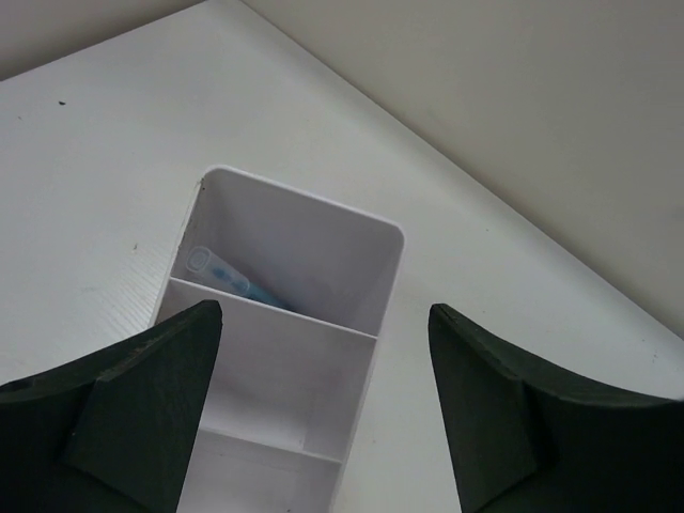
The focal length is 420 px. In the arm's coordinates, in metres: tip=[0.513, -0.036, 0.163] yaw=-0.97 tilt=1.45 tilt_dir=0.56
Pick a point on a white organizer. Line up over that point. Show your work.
White organizer: pixel (289, 385)
Going straight down, the gripper lands at: (260, 400)
Offset right in the picture ≈ 0.016 m
Offset up in the picture ≈ 0.009 m
Picture right, in the arm's axes = (cos(yaw), sin(yaw)) = (cos(-0.97), sin(-0.97)) = (0.565, -0.825)
Picture up, in the arm's axes = (-sin(yaw), cos(yaw)) = (0.825, 0.565)
Move = offset right * picture right + offset up * picture up = 0.016 * (0.565, -0.825) + 0.009 * (0.825, 0.565) = (0.016, -0.008) m
Goal = tip + move = (0.513, -0.036) + (0.016, -0.008) = (0.529, -0.044) m
Distance to move = sqrt(0.016^2 + (-0.008)^2) = 0.018 m
Already lined up (within 0.02 m)? 0.018 < 0.02, so yes
